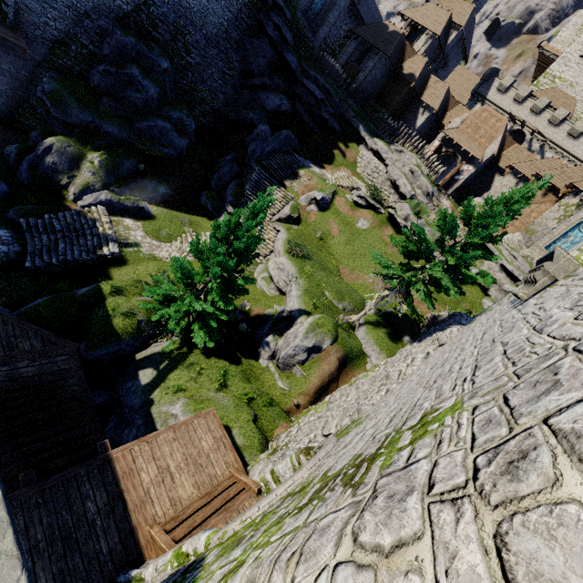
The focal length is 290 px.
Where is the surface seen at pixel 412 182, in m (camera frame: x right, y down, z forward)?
(12.62, -11.38, 30.47)

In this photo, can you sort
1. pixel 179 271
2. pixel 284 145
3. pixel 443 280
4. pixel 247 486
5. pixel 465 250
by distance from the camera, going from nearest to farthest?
pixel 247 486 < pixel 179 271 < pixel 443 280 < pixel 465 250 < pixel 284 145

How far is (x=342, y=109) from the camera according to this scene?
32094mm

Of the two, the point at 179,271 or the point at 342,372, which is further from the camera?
the point at 342,372

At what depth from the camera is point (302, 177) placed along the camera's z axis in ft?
91.5

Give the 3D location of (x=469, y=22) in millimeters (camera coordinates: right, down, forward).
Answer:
(23006, -34773, 37656)

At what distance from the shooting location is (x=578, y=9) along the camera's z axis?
248 ft

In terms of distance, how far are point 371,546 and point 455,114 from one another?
48374mm

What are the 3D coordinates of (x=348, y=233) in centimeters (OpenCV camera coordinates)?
(483, -491, 2472)

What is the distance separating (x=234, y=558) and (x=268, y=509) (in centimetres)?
143

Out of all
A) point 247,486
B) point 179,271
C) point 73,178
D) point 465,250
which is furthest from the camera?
point 73,178

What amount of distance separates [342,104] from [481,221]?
26002 millimetres

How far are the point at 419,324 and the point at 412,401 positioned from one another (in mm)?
15292

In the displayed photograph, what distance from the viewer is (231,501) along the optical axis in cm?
761

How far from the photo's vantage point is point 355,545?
6.05 ft

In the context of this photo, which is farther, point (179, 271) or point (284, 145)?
point (284, 145)

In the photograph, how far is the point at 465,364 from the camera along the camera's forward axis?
4.84 metres

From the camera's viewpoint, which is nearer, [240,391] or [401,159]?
[240,391]

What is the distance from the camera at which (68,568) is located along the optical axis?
554 cm

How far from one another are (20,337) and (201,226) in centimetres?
1509

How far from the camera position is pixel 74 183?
66.0 feet

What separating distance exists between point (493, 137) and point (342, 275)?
26.7 metres

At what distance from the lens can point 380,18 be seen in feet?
150
